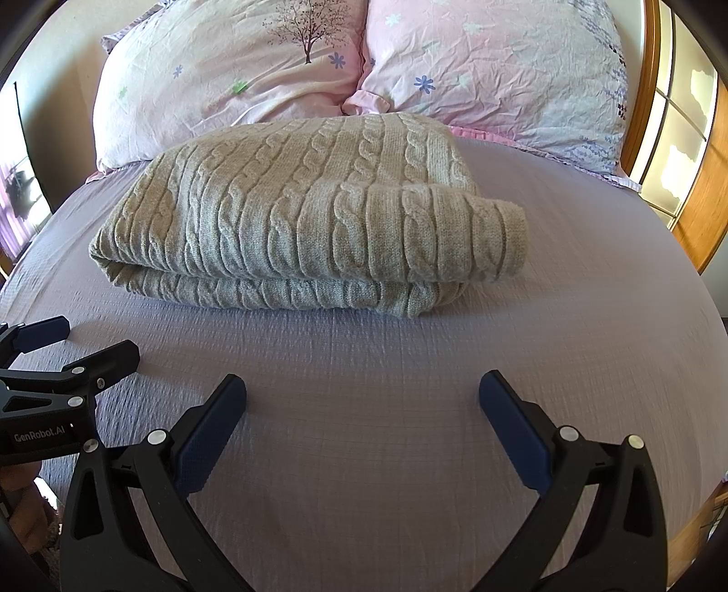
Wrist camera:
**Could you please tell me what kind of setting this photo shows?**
The photo shows a bed in what appears to be a bedroom.

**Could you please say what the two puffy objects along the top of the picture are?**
Two pillows

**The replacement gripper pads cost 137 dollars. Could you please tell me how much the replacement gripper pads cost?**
The replacement gripper pads cost 137 dollars.

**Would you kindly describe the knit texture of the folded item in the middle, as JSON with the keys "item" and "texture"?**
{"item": "folded knitted item", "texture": "cable knit"}

**Depth to the lilac sheet at (568, 296), please.**
15.4 cm

